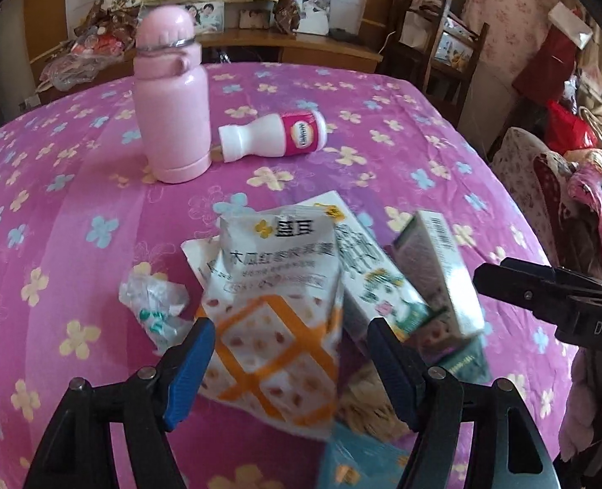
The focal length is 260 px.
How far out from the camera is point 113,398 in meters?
0.05

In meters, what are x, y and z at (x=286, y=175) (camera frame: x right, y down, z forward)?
(-0.014, -0.069, 0.253)

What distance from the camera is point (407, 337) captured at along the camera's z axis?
0.460ft

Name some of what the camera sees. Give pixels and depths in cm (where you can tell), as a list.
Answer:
- milk carton (370, 273): 15.7 cm
- pink flowered tablecloth (80, 201): 19.4 cm
- white box (441, 277): 15.4 cm
- orange-and-white snack bag (277, 302): 12.7 cm
- crumpled clear wrapper (154, 302)
- tan crumpled wad (367, 407): 10.9 cm

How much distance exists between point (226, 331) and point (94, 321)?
0.374 ft

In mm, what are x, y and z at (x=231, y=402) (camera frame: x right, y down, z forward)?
(-36, 82, 112)

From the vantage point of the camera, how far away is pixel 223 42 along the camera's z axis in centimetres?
87.3

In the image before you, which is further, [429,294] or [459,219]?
[459,219]

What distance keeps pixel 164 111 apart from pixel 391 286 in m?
0.21

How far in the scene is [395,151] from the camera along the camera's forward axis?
1.066ft

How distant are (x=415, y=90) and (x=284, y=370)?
70.6 cm

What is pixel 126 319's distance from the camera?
0.15m

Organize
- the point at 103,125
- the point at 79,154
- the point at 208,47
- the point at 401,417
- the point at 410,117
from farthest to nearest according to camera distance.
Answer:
the point at 208,47 > the point at 410,117 > the point at 103,125 > the point at 79,154 > the point at 401,417

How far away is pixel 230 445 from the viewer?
11.5 centimetres

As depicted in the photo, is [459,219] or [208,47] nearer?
[459,219]

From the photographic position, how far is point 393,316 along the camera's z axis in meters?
0.14

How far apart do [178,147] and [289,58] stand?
115.1cm

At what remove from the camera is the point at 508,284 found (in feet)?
0.35
